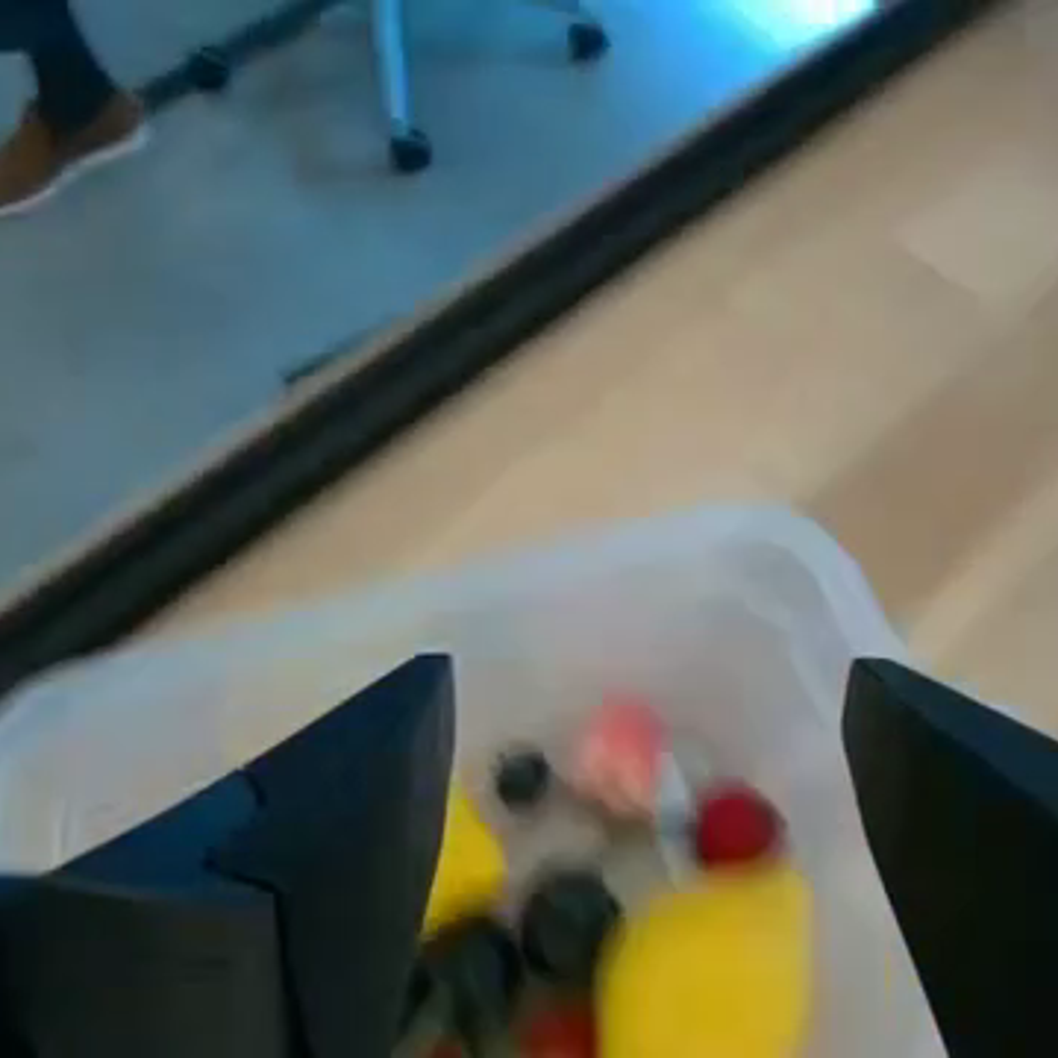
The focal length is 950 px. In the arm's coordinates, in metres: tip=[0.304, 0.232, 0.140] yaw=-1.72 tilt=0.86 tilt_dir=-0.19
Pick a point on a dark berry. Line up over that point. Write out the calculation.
Dark berry: at (571, 912)
Where the gripper would land: (589, 886)
Error right in the image ≈ -0.004 m
Error up in the image ≈ -0.006 m
Image right, in the arm's axes = (cos(yaw), sin(yaw)) = (cos(-1.72), sin(-1.72)) = (-0.149, -0.989)
Image up, in the arm's axes = (-sin(yaw), cos(yaw)) = (0.989, -0.149)
Move = error right × image right + error up × image up = -0.004 × (-0.149, -0.989) + (-0.006) × (0.989, -0.149) = (-0.005, 0.005) m
New position = tip + move = (0.304, 0.232) + (-0.005, 0.005) = (0.299, 0.237) m
Length of the move = √((-0.005)² + 0.005²) = 0.007 m
Already lined up (within 0.02 m)? 0.007 < 0.02, so yes
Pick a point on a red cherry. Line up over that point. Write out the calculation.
Red cherry: at (736, 827)
Where the gripper would land: (589, 886)
Error right in the image ≈ 0.038 m
Error up in the image ≈ 0.017 m
Image right, in the arm's axes = (cos(yaw), sin(yaw)) = (cos(-1.72), sin(-1.72)) = (-0.149, -0.989)
Image up, in the arm's axes = (-sin(yaw), cos(yaw)) = (0.989, -0.149)
Move = error right × image right + error up × image up = 0.038 × (-0.149, -0.989) + 0.017 × (0.989, -0.149) = (0.011, -0.040) m
New position = tip + move = (0.304, 0.232) + (0.011, -0.040) = (0.315, 0.192) m
Length of the move = √(0.011² + (-0.040)²) = 0.041 m
Already lined up (within 0.02 m)? 0.041 ≥ 0.02, so no
